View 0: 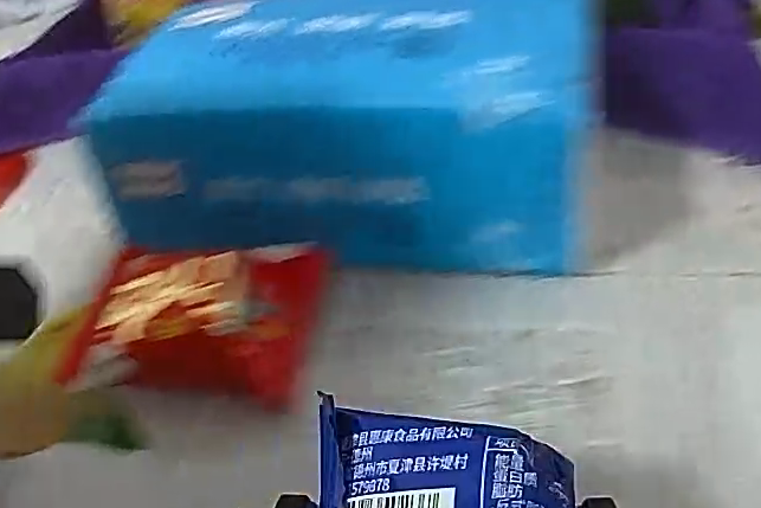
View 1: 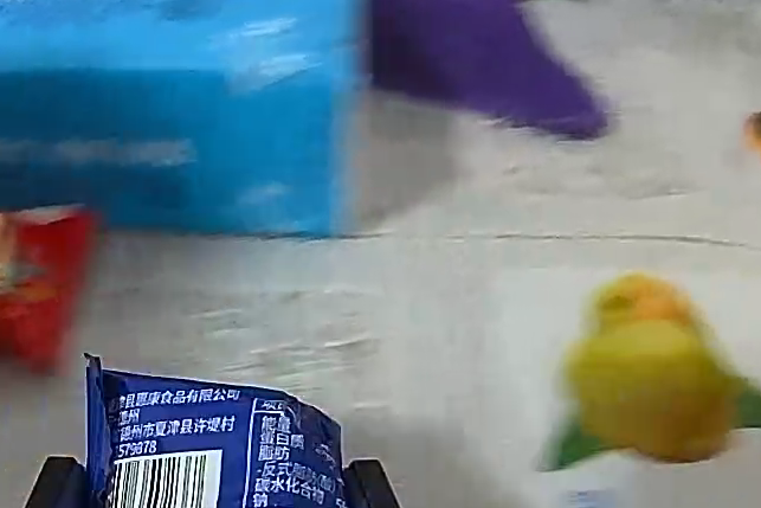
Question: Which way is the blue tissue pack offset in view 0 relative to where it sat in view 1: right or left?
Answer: right

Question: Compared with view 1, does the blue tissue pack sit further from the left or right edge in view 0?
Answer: left

